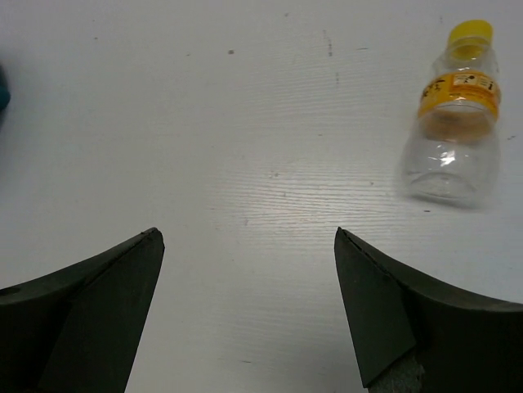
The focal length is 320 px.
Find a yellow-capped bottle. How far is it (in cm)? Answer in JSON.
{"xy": [451, 159], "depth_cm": 27.2}
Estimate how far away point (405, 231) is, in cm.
27.6
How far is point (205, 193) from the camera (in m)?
0.34
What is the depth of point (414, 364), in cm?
7.3
